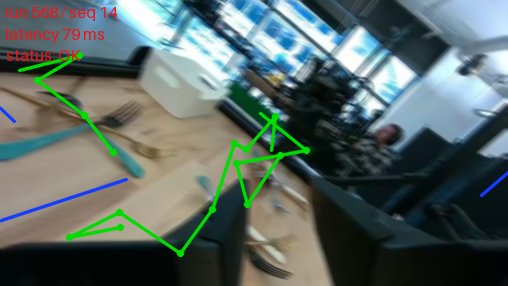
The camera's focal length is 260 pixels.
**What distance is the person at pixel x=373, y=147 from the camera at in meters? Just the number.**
2.34

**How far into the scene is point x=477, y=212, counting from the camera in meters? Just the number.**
2.53

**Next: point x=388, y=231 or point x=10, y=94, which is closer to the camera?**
point x=388, y=231

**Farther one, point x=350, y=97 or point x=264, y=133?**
point x=264, y=133

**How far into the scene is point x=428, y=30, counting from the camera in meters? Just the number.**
3.79

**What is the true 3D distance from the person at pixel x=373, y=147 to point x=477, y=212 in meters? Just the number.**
1.33

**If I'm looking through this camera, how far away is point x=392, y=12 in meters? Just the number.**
3.75

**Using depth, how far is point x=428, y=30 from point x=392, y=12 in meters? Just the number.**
0.61

